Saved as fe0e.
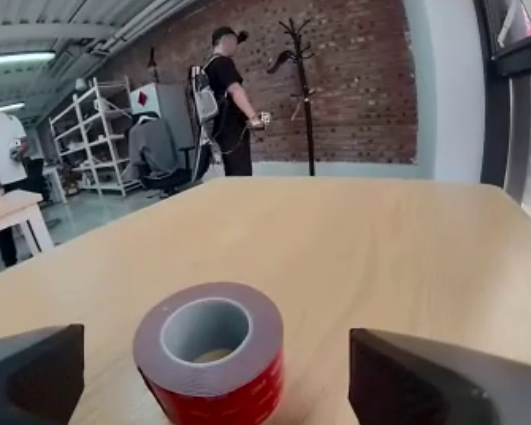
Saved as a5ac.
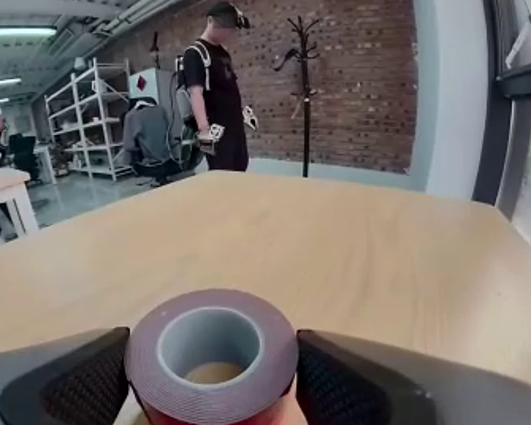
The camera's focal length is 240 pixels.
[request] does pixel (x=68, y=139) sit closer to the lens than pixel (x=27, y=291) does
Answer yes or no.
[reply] No
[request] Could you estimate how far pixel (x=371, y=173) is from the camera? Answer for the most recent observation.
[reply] 7.8 feet, roughly.
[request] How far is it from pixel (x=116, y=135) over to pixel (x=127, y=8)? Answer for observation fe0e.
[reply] roughly 6.6 feet
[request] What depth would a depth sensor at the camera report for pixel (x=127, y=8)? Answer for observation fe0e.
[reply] Somewhere near 8.2 feet.
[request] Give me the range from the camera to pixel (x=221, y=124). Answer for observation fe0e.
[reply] It's roughly 5.6 feet from the lens.
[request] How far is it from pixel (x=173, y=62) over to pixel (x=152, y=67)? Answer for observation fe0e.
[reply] I'd say 1.3 feet.
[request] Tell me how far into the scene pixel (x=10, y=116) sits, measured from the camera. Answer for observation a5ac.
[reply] Approximately 11.7 feet.
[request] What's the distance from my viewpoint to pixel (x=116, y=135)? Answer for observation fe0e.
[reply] It's 11.1 feet away.
